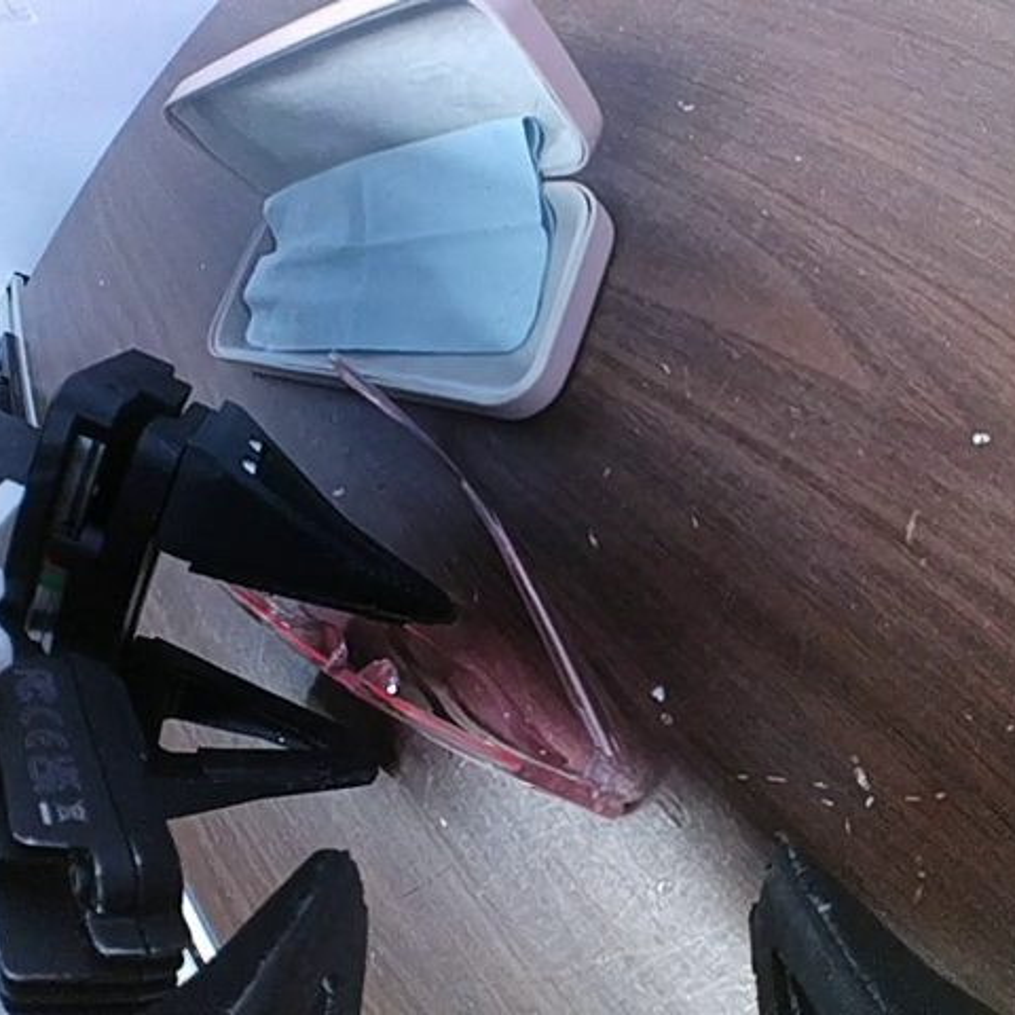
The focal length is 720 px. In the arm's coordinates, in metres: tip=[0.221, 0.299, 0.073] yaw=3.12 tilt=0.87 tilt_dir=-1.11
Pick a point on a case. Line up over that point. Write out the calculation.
Case: at (358, 79)
Spot straight below the gripper: (695, 832)
Offset right in the picture ≈ -0.060 m
Offset up in the picture ≈ 0.202 m
Picture right, in the arm's axes = (cos(yaw), sin(yaw)) = (cos(3.12), sin(3.12)) = (-1.000, 0.022)
Picture up, in the arm's axes = (-sin(yaw), cos(yaw)) = (-0.022, -1.000)
Move = offset right × picture right + offset up × picture up = -0.060 × (-1.000, 0.022) + 0.202 × (-0.022, -1.000) = (0.056, -0.203) m
Goal = tip + move = (0.221, 0.299) + (0.056, -0.203) = (0.277, 0.096) m
Length of the move = √(0.056² + (-0.203)²) = 0.211 m
Lined up already (within 0.02 m)? 0.211 ≥ 0.02, so no
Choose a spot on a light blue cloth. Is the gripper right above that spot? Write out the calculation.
Light blue cloth: at (415, 244)
Spot straight below the gripper: (695, 832)
Offset right in the picture ≈ -0.070 m
Offset up in the picture ≈ 0.170 m
Picture right, in the arm's axes = (cos(yaw), sin(yaw)) = (cos(3.12), sin(3.12)) = (-1.000, 0.022)
Picture up, in the arm's axes = (-sin(yaw), cos(yaw)) = (-0.022, -1.000)
Move = offset right × picture right + offset up × picture up = -0.070 × (-1.000, 0.022) + 0.170 × (-0.022, -1.000) = (0.066, -0.172) m
Goal = tip + move = (0.221, 0.299) + (0.066, -0.172) = (0.287, 0.127) m
Length of the move = √(0.066² + (-0.172)²) = 0.184 m
Lined up (within 0.02 m)? 0.184 ≥ 0.02, so no
